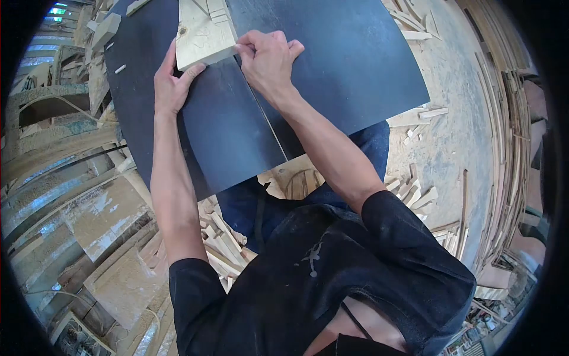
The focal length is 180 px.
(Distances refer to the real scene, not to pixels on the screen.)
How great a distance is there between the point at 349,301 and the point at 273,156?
0.879 ft

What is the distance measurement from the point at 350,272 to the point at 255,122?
279 mm

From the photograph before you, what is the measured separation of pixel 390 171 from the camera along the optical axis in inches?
41.18

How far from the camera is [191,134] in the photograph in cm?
33.0

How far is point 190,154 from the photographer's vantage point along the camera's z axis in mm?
342

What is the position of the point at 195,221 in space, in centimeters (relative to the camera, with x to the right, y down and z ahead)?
(-14.4, 7.5, 28.7)

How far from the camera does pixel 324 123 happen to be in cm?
26.5

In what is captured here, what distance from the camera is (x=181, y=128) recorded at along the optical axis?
0.328 metres

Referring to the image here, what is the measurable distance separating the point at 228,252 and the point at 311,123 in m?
1.142

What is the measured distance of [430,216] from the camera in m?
1.125

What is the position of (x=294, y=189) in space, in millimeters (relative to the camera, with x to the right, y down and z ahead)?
(78, 60, 930)

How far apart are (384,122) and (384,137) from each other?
0.055 meters

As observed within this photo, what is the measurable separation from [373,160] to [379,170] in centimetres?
3.4

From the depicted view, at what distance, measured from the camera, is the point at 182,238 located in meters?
0.235

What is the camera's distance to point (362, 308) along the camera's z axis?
143 millimetres

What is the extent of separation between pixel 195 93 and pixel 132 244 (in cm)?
125.1

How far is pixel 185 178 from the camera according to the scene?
0.286 m

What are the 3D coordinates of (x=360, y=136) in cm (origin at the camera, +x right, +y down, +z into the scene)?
(24.3, -12.4, 49.8)
